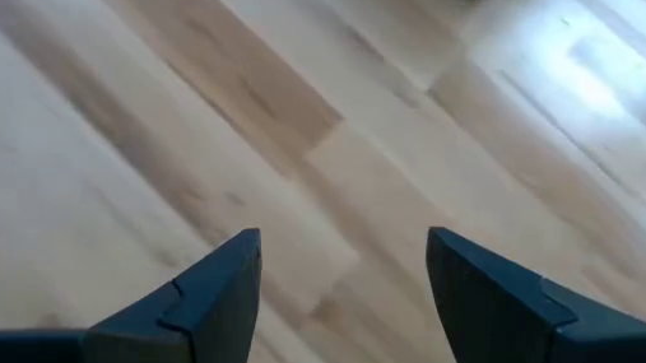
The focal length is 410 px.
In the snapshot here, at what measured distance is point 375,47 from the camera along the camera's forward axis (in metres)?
0.22

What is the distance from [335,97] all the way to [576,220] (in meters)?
0.14

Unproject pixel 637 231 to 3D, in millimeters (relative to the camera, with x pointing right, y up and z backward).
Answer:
(169, -27, -226)

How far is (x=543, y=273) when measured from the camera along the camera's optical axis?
207mm

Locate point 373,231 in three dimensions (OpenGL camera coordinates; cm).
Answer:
(2.4, -2.3, -19.4)

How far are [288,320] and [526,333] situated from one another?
123 millimetres

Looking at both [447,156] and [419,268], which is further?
[447,156]

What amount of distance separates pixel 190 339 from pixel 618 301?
22.9cm

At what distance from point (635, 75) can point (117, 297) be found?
12.36 inches

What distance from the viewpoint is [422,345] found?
7.22 inches

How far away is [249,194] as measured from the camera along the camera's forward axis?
0.610 feet

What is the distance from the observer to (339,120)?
206 millimetres

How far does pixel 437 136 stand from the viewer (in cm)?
21.6

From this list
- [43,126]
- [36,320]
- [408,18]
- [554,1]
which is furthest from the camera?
[554,1]

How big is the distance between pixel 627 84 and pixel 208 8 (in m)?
0.25

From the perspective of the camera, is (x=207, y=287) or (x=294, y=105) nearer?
(x=207, y=287)

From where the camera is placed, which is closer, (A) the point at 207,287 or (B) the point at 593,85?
(A) the point at 207,287

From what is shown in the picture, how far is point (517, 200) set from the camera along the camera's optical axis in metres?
0.21

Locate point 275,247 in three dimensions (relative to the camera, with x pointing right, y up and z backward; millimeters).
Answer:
(-21, -29, -182)

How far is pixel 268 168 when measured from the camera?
0.19m

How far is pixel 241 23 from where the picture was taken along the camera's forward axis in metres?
0.21

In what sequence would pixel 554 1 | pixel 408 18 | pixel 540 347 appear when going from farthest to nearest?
pixel 554 1 → pixel 408 18 → pixel 540 347

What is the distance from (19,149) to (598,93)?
0.31 meters
